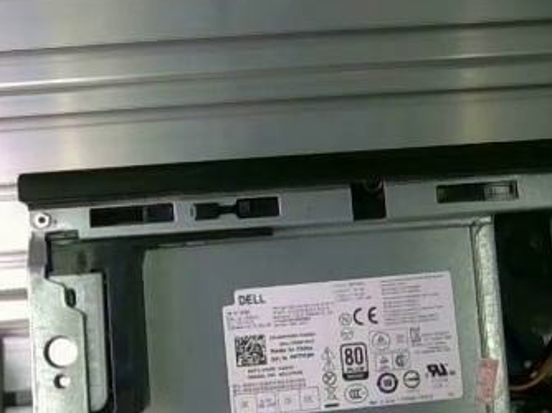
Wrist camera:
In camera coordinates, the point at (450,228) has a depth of 22.4 cm.
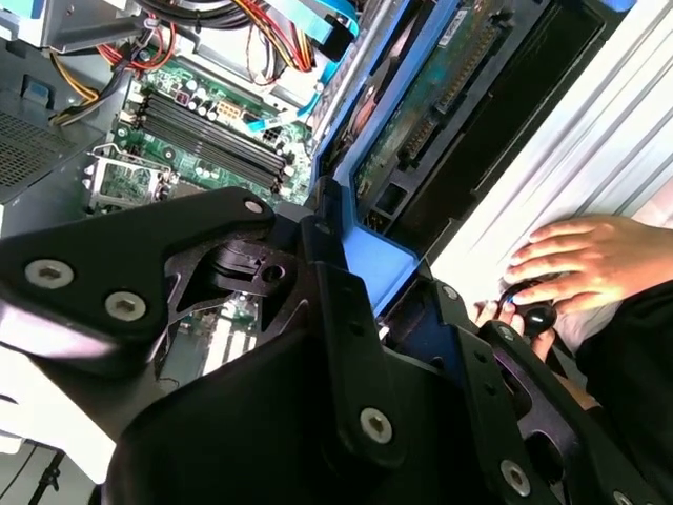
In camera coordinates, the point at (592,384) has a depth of 81.0 cm.
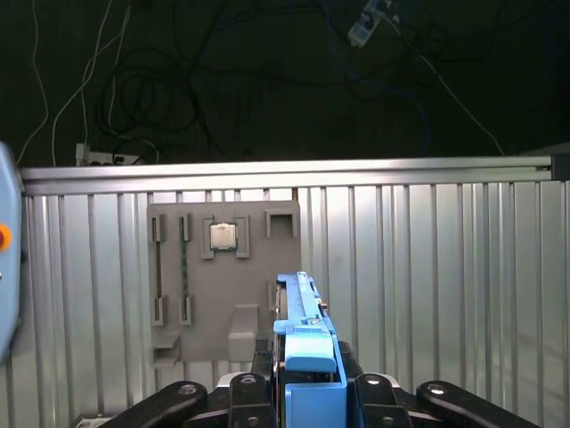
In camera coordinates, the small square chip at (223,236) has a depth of 46.8 cm.
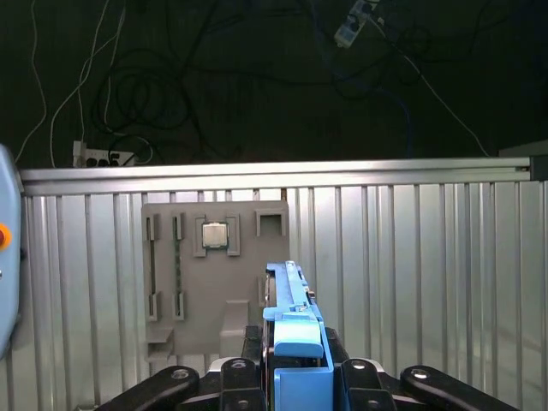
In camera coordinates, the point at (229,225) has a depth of 47.2 cm.
